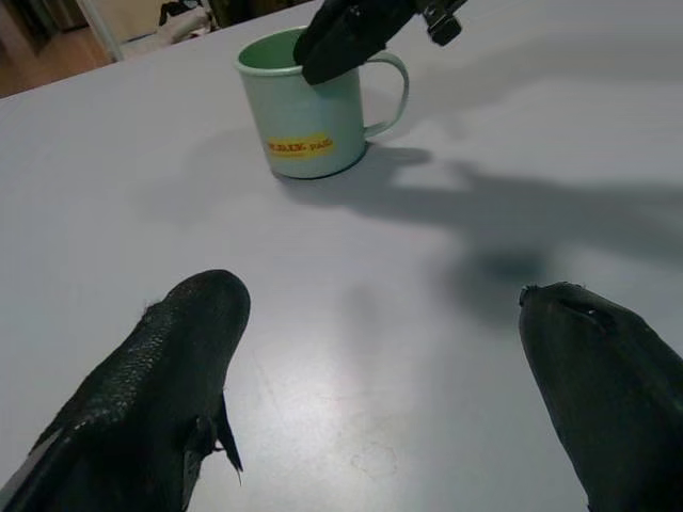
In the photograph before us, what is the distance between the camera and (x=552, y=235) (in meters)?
0.24

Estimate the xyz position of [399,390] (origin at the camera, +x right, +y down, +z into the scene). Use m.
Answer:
(0.024, 0.059, 0.193)

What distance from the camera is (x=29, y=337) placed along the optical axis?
249 mm

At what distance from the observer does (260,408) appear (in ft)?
0.65

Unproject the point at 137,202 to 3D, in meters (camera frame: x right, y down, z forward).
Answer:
(-0.156, -0.042, 0.323)

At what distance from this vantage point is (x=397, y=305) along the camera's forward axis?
22.4 centimetres

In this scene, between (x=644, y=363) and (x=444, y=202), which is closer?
(x=644, y=363)

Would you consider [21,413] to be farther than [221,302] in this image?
Yes

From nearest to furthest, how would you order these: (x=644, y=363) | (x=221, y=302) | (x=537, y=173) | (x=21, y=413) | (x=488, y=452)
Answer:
(x=644, y=363)
(x=221, y=302)
(x=488, y=452)
(x=21, y=413)
(x=537, y=173)

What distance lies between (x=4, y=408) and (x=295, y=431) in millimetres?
155

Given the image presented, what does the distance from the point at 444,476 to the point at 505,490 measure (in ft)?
0.07

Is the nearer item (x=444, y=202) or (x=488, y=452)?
(x=488, y=452)

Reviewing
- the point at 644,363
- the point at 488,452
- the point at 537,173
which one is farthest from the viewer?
the point at 537,173

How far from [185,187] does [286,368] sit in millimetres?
183

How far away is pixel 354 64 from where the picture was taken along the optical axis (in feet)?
0.75

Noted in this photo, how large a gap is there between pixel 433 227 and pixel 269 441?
14.8cm

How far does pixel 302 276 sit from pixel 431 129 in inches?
6.43

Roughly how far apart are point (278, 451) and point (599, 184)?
0.776 ft

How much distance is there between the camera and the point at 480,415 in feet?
0.59

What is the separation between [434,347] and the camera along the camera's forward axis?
0.20m

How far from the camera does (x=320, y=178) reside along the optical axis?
1.012 ft

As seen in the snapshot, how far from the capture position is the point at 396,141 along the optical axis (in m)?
0.33

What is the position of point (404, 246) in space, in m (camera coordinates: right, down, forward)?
(0.034, -0.007, 0.252)
